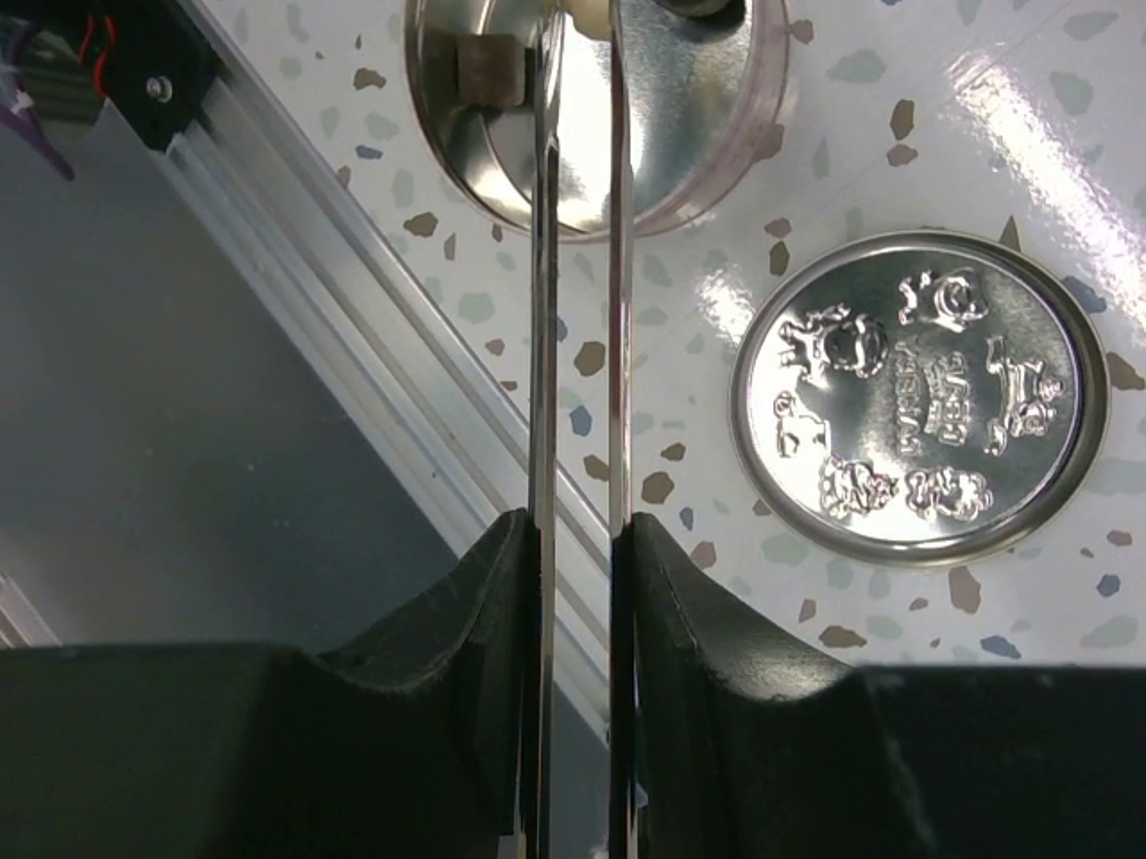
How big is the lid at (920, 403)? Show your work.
Real span ~ 13.6 cm
Edge pixels: (920, 231), (920, 562)
Span in the image = 562 - 231 = 331 px
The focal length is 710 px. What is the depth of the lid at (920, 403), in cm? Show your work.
Distance from the camera = focal length * real span / span in the image = 710 * 13.6 / 331 = 29.2 cm
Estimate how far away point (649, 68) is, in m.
0.285
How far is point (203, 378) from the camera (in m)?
0.443
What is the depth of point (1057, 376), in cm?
26.5
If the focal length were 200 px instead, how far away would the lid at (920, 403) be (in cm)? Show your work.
Distance from the camera = focal length * real span / span in the image = 200 * 13.6 / 331 = 8.2 cm
